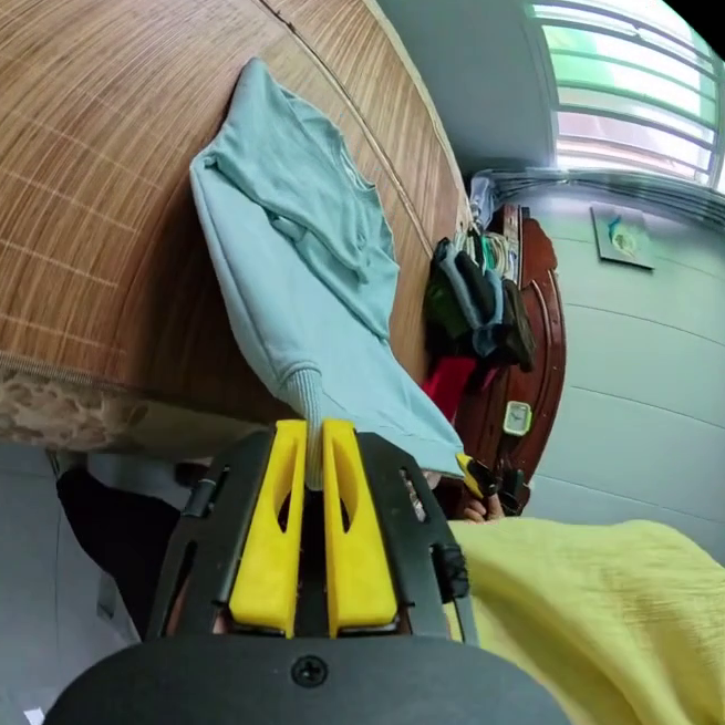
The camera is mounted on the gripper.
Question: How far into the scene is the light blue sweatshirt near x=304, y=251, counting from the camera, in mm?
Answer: About 410 mm.

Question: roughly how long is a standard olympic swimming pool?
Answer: 50 meters

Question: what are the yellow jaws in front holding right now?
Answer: the ribbed cuff of a light blue top

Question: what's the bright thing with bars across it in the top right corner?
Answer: a window

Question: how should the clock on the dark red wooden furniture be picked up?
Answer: grip it gently by its sides so you don't press on the face or drop it.

